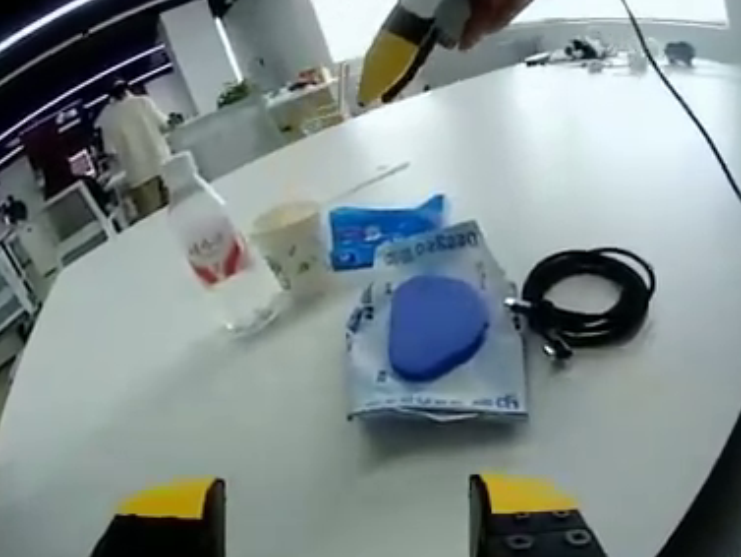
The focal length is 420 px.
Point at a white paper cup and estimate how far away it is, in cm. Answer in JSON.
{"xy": [287, 241], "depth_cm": 36.5}
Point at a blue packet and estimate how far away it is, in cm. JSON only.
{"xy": [358, 231], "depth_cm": 45.0}
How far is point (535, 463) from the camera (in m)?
0.19
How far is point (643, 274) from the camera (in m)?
0.27
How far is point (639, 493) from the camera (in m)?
0.15
